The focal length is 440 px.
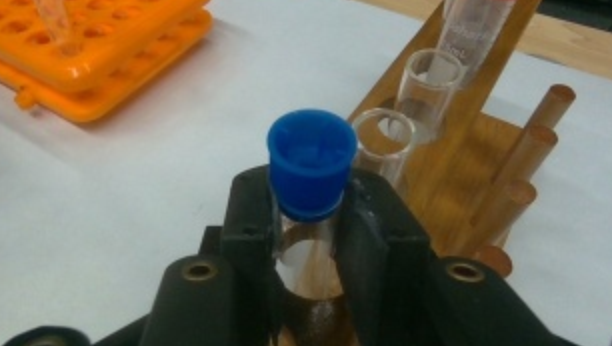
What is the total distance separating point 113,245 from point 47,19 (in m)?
0.118

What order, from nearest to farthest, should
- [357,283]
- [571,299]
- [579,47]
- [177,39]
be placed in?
1. [357,283]
2. [571,299]
3. [177,39]
4. [579,47]

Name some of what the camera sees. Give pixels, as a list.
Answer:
- blue-capped test tube [307, 169]
- wooden rack [479, 123]

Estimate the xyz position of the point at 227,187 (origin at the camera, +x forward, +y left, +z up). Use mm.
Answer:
(230, 43, -7)

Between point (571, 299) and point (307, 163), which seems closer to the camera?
point (307, 163)

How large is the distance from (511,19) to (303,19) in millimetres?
183

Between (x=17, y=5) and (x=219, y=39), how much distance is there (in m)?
0.131

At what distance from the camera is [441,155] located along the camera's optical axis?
0.443ft

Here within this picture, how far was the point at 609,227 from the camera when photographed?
0.226 meters

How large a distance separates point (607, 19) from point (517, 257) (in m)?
1.672

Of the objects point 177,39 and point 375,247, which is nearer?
point 375,247

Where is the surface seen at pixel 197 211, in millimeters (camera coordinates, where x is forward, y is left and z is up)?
(219, 56, -20)

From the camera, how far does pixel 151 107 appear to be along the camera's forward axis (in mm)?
267

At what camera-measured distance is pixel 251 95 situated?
0.914 ft

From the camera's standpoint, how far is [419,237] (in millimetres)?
75

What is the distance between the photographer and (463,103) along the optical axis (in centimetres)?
15.0

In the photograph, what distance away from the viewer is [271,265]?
7.6cm

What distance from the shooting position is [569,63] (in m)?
0.347
